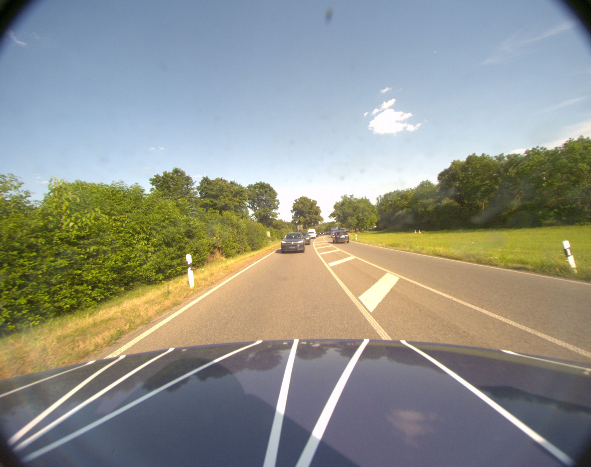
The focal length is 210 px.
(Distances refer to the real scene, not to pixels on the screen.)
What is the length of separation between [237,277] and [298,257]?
21.4 ft

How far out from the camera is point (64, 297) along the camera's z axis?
4509mm

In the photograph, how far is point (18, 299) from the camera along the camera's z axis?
12.6 ft

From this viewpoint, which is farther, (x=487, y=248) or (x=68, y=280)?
(x=487, y=248)

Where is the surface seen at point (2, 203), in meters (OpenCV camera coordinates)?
(-6.00, -0.65, 4.23)

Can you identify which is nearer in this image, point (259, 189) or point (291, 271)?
point (291, 271)

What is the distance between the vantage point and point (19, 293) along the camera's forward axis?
389cm

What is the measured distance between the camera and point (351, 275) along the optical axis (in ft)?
25.5

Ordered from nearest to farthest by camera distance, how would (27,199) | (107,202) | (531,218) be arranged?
1. (27,199)
2. (107,202)
3. (531,218)

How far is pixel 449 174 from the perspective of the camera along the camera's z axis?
5875 centimetres

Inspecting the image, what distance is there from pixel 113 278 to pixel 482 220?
6077 cm

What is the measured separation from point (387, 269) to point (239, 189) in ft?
170

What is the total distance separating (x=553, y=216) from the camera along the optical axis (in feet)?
111

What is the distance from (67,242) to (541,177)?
57878 mm

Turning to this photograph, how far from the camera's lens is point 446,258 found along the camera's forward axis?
34.9 feet

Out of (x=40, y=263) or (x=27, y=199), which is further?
(x=27, y=199)

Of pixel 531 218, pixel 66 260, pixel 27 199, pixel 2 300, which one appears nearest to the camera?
pixel 2 300

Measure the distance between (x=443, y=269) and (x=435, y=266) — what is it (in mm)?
681

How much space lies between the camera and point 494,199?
145 feet

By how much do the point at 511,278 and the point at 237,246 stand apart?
49.4ft

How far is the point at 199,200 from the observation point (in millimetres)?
45413

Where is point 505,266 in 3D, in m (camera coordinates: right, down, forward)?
(7.85, 1.14, 7.80)

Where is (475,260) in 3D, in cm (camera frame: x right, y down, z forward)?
(796, 108, 922)
